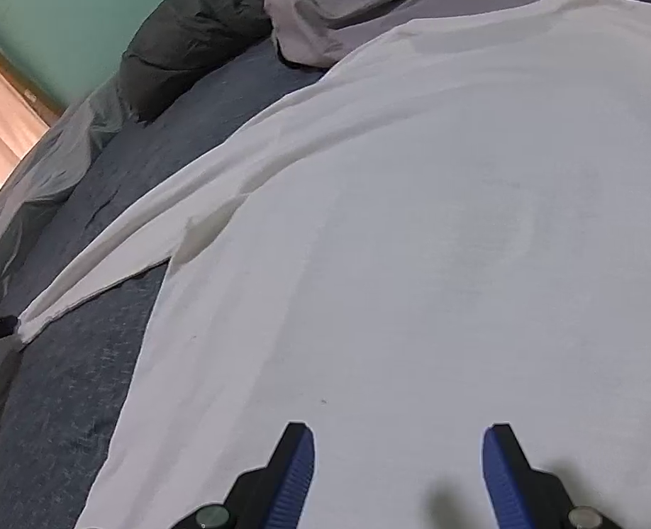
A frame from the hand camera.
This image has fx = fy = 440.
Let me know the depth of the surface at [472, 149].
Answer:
Approx. 24.1 cm
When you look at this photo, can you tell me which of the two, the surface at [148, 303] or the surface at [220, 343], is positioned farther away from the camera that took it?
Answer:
The surface at [148, 303]
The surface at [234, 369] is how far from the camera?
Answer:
Approx. 23.4 cm
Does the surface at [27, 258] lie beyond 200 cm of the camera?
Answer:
No
